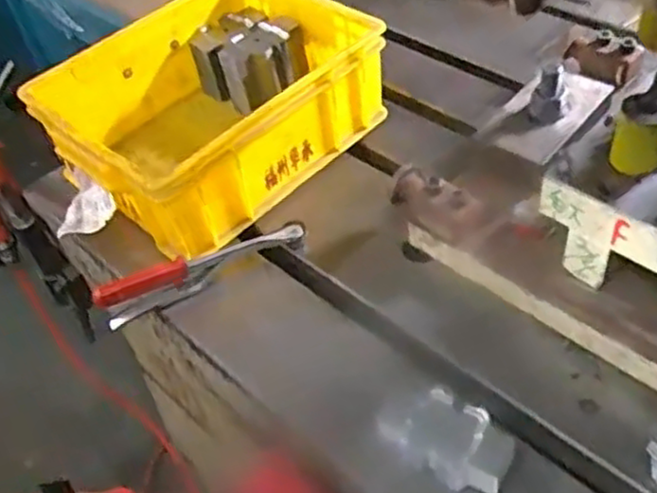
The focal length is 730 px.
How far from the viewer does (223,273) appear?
814mm

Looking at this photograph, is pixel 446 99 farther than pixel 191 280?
Yes

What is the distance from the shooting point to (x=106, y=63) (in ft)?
3.106

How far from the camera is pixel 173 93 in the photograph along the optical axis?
1.053m

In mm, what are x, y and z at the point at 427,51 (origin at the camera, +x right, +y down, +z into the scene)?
(139, -272, 1021)

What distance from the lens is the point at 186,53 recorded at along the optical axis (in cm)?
101.3

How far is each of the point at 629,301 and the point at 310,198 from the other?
1.241 feet

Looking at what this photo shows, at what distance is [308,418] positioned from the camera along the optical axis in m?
0.732

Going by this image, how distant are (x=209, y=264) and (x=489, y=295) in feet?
0.947

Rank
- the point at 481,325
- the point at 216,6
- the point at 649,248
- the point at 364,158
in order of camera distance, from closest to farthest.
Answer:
1. the point at 649,248
2. the point at 481,325
3. the point at 364,158
4. the point at 216,6

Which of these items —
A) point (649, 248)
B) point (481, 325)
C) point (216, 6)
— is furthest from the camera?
point (216, 6)

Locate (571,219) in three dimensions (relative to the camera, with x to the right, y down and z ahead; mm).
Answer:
(210, -23, 628)

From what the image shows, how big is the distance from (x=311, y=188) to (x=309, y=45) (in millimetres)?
203

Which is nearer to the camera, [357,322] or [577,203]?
[577,203]

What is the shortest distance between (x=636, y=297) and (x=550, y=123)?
213mm

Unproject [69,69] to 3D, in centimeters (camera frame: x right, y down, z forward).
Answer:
(-32.8, -22.4, 93.1)

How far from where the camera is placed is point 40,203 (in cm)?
99.3

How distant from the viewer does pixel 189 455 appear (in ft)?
5.365

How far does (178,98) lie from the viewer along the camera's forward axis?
1.059m

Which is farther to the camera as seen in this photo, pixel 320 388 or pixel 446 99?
pixel 446 99

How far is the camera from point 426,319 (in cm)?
73.3

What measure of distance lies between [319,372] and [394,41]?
506 millimetres

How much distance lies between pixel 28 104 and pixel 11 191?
0.234 meters
